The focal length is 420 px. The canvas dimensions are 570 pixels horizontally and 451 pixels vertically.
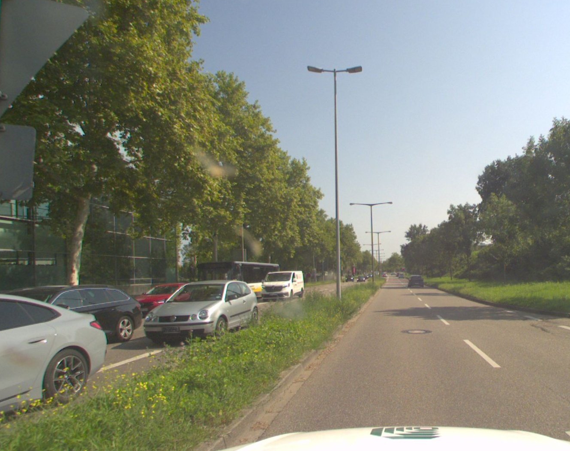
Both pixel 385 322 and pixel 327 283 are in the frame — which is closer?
pixel 385 322

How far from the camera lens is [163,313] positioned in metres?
10.3

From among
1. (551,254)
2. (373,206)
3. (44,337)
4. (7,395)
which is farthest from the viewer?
(373,206)

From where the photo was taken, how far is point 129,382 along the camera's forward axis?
564 cm

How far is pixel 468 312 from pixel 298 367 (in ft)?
37.0

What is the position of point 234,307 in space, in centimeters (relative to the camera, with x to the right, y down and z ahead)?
(-117, 212, 1138)

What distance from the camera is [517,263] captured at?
3297cm

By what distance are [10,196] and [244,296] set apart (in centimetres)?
1808

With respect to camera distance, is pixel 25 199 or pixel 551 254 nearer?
pixel 25 199

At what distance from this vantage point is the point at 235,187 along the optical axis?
33.8 m

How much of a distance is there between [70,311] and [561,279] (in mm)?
27458

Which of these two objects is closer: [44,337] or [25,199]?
[44,337]

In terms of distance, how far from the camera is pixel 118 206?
27.0m

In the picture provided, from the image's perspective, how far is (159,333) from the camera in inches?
399

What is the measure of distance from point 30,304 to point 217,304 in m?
5.15

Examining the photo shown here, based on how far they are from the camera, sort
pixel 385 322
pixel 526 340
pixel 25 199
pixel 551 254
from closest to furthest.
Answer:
pixel 526 340 → pixel 385 322 → pixel 25 199 → pixel 551 254

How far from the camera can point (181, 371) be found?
567 cm

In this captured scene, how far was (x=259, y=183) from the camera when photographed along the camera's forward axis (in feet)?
110

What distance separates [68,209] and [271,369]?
72.0ft

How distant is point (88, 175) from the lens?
72.1ft

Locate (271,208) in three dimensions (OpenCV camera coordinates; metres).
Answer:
(-0.59, -1.23, 33.10)

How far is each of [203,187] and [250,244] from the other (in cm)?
2509

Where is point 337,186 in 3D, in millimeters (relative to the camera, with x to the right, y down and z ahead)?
(2378, -1628, 18013)
